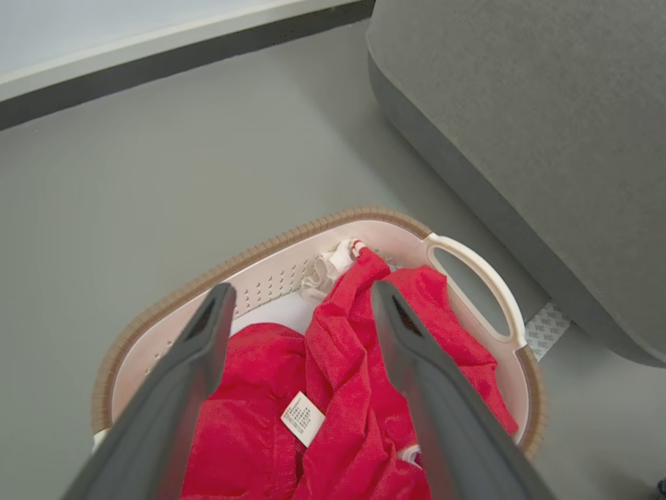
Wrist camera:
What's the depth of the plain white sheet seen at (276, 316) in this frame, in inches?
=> 12.9 inches
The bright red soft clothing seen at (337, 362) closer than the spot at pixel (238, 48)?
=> yes
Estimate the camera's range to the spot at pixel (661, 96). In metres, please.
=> 0.269 metres
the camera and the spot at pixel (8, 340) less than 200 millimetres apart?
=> no
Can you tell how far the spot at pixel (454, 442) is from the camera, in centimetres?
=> 6.1 centimetres
